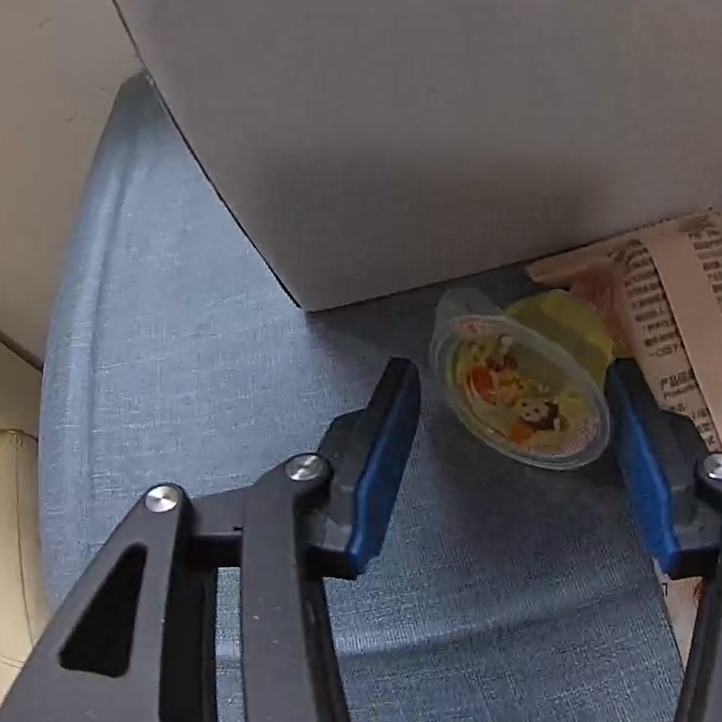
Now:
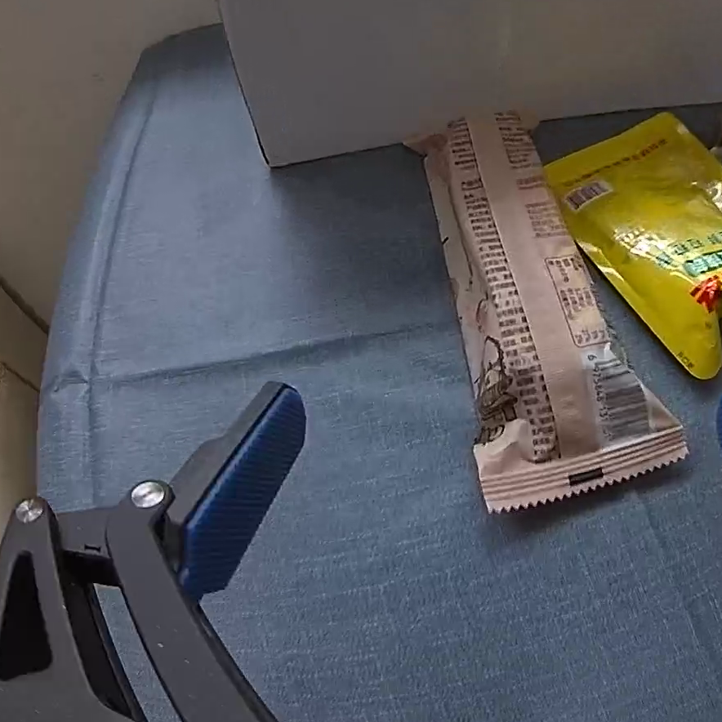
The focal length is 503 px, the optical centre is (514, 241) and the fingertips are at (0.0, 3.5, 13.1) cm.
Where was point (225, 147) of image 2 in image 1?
[232, 250]
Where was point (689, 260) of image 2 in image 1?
out of view
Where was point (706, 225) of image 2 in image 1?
out of view
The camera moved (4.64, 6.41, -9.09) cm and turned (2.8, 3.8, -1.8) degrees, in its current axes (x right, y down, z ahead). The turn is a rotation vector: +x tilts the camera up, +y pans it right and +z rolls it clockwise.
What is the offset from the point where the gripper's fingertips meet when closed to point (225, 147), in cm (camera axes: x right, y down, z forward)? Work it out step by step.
Same point in image 1: (232, 250)
Lens distortion: too large to triangulate
Depth ≈ 24.2 cm
Right of the camera ≈ -16.1 cm
Down from the camera ≈ -5.2 cm
From the fingertips = (right, down, depth) − fingertips = (-16.1, -5.2, 24.2) − (0.0, 3.5, 13.1) = (-16.1, -8.7, 11.1) cm
Would closing now pinch that exact spot? no
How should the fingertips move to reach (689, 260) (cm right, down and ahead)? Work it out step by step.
Same point in image 1: out of view, so can't triangulate
Depth ≈ 18.8 cm
Right of the camera ≈ 6.8 cm
Down from the camera ≈ 0.7 cm
From the fingertips = (right, down, depth) − fingertips = (6.8, 0.7, 18.8) − (0.0, 3.5, 13.1) = (6.8, -2.8, 5.7) cm
Would closing now pinch that exact spot? no
